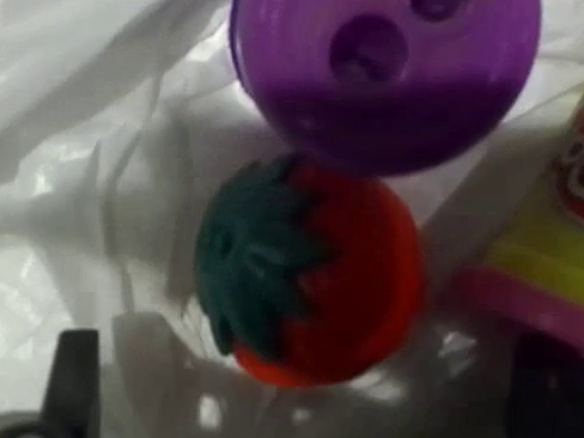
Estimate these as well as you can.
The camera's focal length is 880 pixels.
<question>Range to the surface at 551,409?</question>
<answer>154 mm</answer>
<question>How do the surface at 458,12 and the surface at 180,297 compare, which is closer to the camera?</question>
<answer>The surface at 458,12</answer>
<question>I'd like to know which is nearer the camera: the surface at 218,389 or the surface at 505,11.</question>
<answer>The surface at 505,11</answer>
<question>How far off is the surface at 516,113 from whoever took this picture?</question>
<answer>195 mm</answer>
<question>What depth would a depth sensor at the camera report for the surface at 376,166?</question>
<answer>142 mm</answer>
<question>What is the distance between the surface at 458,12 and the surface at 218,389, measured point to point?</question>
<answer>102 mm</answer>
